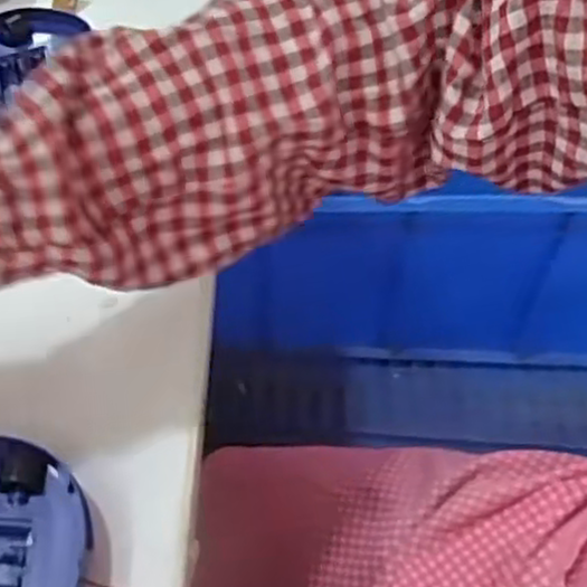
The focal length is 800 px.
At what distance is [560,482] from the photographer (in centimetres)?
49.8

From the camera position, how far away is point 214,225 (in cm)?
32.9

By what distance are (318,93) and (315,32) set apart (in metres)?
0.023

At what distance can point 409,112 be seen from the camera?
0.320 meters

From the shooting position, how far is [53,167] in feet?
0.875

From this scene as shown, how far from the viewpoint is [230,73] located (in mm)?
290

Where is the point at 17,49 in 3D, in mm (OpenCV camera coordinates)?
(-189, -168, 523)

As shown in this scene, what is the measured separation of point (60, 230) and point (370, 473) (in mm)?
346

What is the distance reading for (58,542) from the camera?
328 mm

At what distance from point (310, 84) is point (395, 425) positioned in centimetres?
54.4

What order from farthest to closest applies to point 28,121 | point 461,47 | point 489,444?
1. point 489,444
2. point 461,47
3. point 28,121

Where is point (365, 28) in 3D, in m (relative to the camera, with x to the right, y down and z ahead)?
(0.027, -0.102, 0.306)

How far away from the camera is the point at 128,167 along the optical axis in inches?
11.53

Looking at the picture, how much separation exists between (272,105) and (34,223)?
3.94 inches

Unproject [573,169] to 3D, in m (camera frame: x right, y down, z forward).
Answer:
(0.105, -0.048, 0.318)

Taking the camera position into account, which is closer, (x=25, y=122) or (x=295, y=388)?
(x=25, y=122)

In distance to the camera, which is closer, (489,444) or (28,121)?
(28,121)

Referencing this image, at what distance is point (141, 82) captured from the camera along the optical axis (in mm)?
289

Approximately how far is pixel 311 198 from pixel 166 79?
9.9 centimetres

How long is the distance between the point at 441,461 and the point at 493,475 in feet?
0.127

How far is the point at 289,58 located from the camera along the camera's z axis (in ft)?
0.993

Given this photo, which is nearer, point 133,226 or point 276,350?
point 133,226

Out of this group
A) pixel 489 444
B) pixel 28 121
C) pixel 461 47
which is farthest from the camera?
pixel 489 444
